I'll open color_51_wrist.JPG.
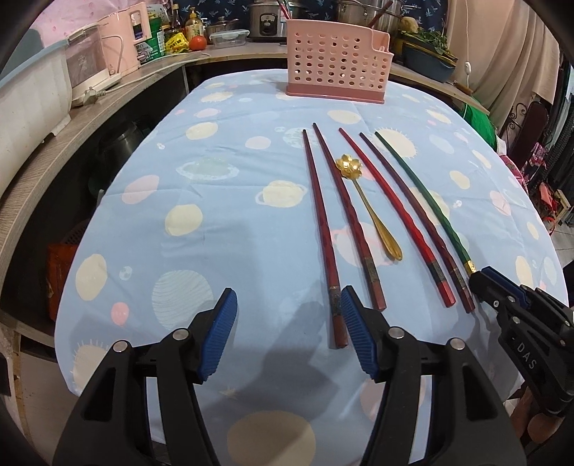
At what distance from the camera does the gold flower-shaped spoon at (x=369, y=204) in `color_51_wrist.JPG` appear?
187 millimetres

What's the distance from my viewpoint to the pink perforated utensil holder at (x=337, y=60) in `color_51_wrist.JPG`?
275 millimetres

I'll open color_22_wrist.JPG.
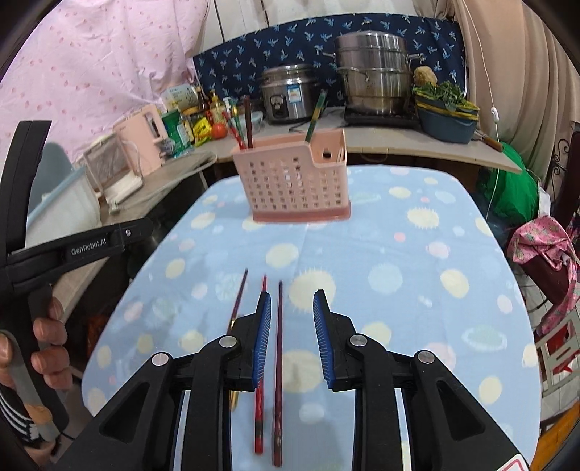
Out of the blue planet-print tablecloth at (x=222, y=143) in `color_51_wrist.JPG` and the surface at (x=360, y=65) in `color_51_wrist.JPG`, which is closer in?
the blue planet-print tablecloth at (x=222, y=143) in `color_51_wrist.JPG`

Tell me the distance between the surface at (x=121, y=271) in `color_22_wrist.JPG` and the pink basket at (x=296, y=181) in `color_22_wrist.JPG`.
747 millimetres

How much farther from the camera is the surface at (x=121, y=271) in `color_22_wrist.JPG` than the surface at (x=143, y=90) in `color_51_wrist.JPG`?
266 millimetres

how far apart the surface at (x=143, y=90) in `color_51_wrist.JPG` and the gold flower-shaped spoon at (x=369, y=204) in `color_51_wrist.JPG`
613 millimetres

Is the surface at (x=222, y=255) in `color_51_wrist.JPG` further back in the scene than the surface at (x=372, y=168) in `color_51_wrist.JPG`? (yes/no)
no

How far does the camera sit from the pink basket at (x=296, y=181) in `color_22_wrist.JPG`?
351 millimetres

